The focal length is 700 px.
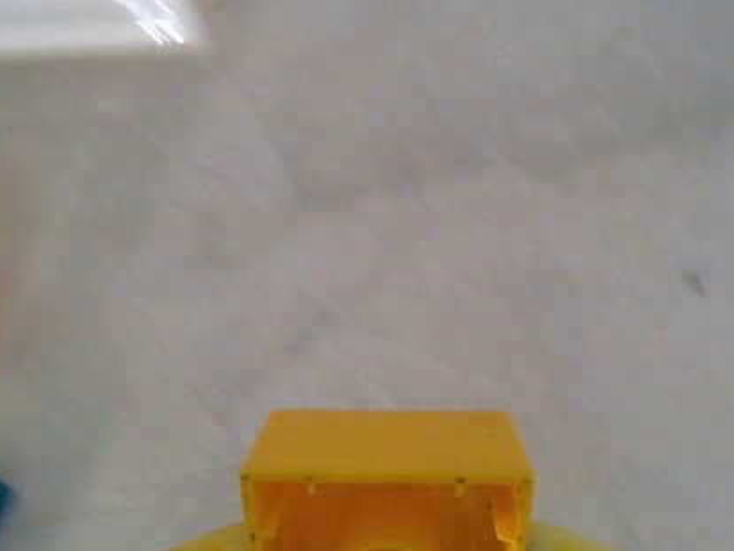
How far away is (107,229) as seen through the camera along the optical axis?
218 millimetres

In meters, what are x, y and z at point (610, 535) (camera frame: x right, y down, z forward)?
(0.064, 0.069, 0.182)

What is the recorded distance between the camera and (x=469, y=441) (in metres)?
0.082

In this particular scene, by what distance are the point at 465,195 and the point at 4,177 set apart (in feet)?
0.485

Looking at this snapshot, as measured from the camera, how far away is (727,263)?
0.180m

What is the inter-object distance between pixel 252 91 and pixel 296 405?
9.4 cm

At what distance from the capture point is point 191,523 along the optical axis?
8.12 inches

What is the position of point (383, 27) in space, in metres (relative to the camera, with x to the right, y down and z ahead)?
(0.005, -0.071, 0.203)

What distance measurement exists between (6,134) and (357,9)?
12.0 centimetres

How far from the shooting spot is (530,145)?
0.192 meters

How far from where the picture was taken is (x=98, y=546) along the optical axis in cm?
21.2

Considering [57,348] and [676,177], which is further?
[57,348]

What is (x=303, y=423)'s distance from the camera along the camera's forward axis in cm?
9.0

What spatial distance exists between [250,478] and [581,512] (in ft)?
0.447

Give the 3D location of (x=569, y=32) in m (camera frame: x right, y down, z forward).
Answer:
(0.055, -0.066, 0.192)

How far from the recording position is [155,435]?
21.0 cm

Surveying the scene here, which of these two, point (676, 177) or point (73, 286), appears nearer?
point (676, 177)

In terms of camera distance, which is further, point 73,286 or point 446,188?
point 73,286

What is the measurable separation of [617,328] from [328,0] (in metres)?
0.124

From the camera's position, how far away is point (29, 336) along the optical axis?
221 millimetres

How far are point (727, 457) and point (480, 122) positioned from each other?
11.0 centimetres
